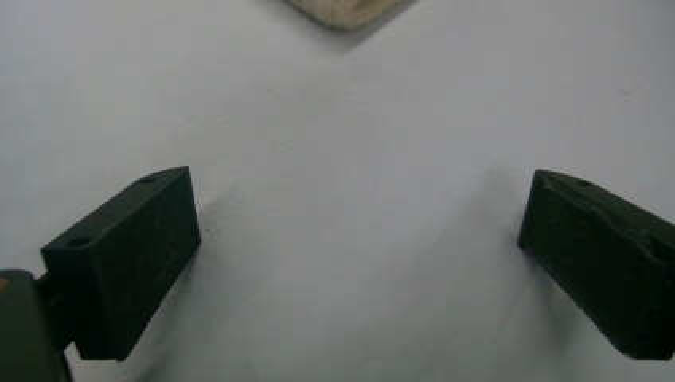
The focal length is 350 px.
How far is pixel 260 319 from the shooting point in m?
0.090

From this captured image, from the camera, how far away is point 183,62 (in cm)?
12.5

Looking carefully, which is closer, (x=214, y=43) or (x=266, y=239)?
(x=266, y=239)

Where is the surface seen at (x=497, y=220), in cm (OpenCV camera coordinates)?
(4.8, 0.9, 10.3)

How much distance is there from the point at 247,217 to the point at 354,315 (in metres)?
0.041

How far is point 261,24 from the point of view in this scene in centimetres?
13.4

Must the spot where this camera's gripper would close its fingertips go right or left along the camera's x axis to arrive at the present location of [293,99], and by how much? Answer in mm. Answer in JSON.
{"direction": "left", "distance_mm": 25}

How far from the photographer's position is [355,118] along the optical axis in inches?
4.61

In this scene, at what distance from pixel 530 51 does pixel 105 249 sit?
14.9cm

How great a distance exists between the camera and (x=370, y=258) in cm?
9.8

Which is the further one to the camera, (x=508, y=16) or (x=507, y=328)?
(x=508, y=16)

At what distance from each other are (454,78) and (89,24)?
0.459 feet

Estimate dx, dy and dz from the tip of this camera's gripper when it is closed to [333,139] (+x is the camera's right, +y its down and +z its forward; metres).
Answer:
(-0.011, -0.019, 0.002)

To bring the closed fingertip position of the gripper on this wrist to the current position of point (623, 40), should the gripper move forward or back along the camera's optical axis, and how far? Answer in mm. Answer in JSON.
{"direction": "forward", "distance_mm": 23}

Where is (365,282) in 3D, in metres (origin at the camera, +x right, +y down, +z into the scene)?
(0.008, 0.025, 0.095)

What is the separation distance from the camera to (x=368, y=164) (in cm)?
11.0

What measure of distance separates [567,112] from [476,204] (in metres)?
0.052

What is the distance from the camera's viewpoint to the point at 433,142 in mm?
114

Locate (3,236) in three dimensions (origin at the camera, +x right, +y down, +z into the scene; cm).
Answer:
(-9.6, 1.3, 9.8)

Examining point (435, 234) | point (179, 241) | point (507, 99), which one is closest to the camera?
point (179, 241)

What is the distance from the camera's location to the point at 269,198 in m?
0.104

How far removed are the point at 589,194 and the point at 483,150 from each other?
4.4 centimetres

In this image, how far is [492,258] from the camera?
0.323 feet

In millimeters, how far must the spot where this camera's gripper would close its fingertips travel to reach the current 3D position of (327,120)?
30

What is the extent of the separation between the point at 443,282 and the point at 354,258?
2.5 cm

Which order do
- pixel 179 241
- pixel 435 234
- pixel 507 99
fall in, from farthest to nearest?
1. pixel 507 99
2. pixel 435 234
3. pixel 179 241
